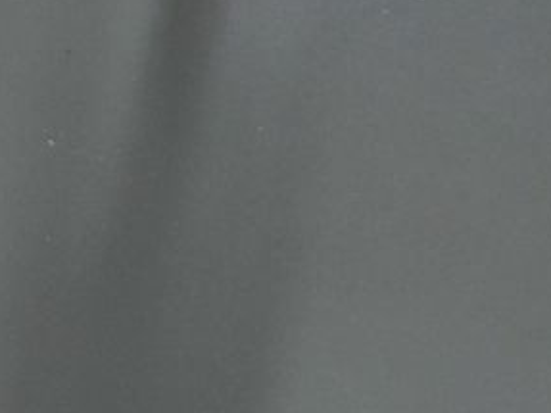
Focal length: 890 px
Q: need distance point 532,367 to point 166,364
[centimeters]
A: Around 13.4 cm.
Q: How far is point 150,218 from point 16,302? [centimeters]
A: Around 5.9 cm.
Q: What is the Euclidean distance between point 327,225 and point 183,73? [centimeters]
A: Around 7.9 cm.
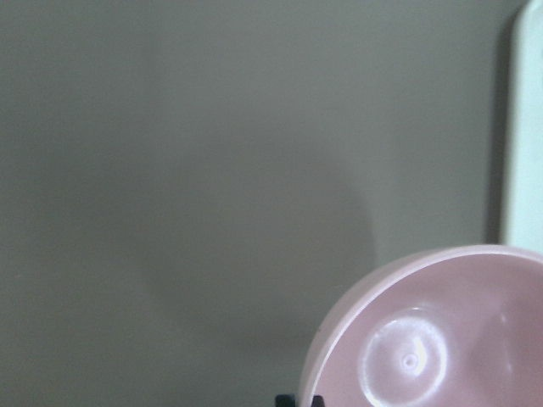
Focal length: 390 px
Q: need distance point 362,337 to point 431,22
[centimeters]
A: Around 18.3 cm.
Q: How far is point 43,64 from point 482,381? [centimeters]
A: Around 27.3 cm.
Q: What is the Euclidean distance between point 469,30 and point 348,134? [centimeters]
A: Around 9.8 cm.
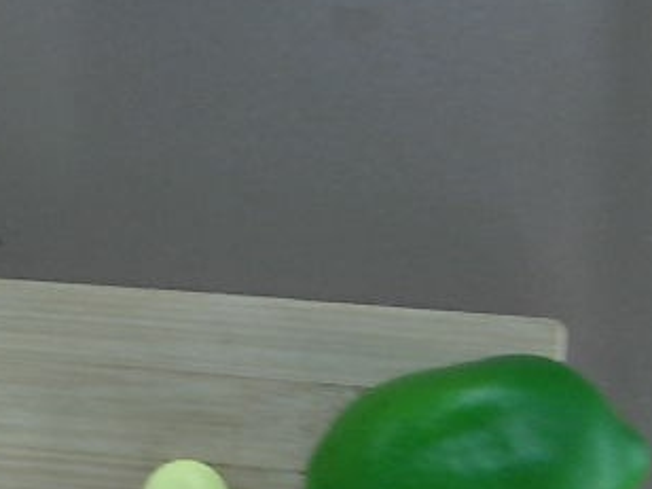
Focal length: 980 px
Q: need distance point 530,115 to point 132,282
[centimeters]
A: Around 11.2 cm.
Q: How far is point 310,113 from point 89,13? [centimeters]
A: Around 6.6 cm.
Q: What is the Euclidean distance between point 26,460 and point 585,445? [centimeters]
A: Around 13.3 cm.
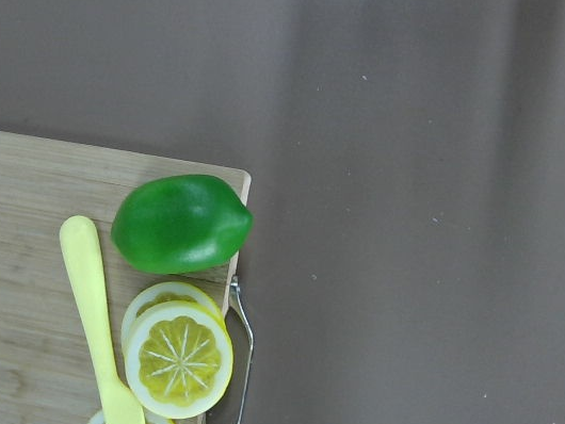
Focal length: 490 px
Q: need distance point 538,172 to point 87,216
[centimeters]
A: Around 25.6 cm.
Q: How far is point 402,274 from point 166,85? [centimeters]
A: Around 17.9 cm.
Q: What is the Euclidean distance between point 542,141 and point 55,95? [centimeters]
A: Around 28.9 cm.
